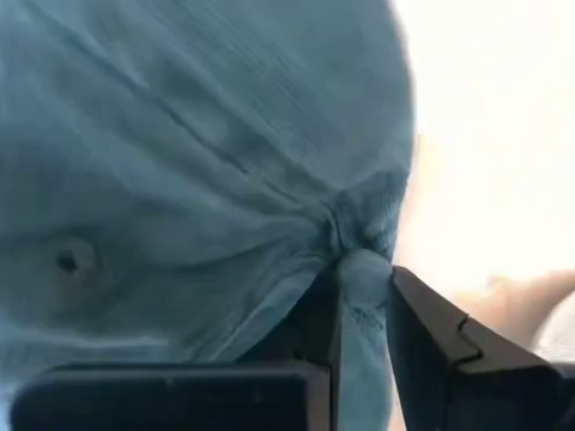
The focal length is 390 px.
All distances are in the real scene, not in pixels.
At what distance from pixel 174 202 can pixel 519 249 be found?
0.12 meters

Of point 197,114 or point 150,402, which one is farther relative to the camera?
point 197,114

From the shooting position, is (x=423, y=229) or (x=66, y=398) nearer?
(x=66, y=398)

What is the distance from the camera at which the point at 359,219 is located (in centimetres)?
11.2

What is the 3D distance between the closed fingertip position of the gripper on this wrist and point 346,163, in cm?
3.5

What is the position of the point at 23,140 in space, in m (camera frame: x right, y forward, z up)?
(-0.067, 0.105, 0.019)

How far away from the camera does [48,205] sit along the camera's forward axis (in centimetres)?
11.0

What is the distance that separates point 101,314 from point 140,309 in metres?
0.01

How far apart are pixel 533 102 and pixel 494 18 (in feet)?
0.09

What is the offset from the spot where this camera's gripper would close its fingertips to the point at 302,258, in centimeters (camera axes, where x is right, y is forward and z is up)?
(-1.6, 0.7, 0.7)

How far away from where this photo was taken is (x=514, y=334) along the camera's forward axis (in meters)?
0.15

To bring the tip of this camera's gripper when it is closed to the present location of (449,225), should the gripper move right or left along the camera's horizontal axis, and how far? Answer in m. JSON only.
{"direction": "right", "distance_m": 0.037}

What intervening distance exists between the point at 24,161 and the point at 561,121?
154 mm

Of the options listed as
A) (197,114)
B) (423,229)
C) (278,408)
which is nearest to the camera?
(278,408)

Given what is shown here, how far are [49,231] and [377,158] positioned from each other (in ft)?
0.31

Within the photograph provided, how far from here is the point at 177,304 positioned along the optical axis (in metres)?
0.12

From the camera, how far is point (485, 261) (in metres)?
0.14

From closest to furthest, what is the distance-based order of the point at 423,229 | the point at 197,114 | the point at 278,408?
the point at 278,408, the point at 197,114, the point at 423,229

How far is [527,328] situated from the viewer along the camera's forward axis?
14.7cm

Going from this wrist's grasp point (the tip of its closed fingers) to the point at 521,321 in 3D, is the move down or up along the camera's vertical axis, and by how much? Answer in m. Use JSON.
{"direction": "down", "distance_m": 0.023}

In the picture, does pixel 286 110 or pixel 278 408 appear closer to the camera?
pixel 278 408

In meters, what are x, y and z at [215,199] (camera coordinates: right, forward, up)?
(-0.020, 0.111, 0.005)

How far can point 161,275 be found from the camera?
0.385 feet

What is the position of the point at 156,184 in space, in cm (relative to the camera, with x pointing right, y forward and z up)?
(-3.6, 10.9, 0.8)

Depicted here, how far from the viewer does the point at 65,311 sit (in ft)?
0.39

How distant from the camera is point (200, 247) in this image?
11.4 centimetres

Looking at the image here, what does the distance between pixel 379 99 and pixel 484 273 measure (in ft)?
0.26
